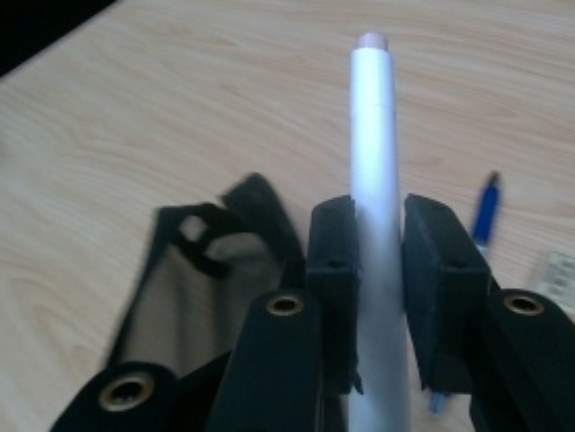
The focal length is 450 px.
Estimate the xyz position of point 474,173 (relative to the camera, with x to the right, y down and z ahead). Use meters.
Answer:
(0.120, -0.027, 0.278)

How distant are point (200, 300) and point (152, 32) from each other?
36.3 centimetres

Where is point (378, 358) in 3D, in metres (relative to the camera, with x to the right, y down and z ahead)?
(0.019, 0.029, 0.090)

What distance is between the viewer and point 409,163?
11.73 inches

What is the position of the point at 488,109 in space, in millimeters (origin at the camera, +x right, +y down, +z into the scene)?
(144, -76, 309)

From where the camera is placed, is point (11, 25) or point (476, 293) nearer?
point (476, 293)

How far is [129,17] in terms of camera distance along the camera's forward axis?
1.827 feet

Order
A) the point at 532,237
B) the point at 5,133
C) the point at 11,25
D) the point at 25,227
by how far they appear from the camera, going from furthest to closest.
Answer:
1. the point at 11,25
2. the point at 5,133
3. the point at 25,227
4. the point at 532,237

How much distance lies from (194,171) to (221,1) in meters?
0.274

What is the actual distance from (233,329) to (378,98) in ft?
0.568

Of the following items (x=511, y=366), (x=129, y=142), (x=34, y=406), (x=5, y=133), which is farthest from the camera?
(x=5, y=133)

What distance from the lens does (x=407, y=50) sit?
0.375 metres

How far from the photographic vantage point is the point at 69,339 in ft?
0.937

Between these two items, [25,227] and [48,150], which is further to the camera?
[48,150]

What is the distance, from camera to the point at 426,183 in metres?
0.283

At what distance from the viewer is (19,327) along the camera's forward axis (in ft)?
0.993

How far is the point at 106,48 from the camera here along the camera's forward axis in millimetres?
519

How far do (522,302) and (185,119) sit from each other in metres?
0.361

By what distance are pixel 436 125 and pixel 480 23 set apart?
0.132 meters

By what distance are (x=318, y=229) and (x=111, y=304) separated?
24.0 cm

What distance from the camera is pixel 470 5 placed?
1.290 ft

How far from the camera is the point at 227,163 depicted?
0.347 metres

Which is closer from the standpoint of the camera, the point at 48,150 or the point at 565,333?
the point at 565,333
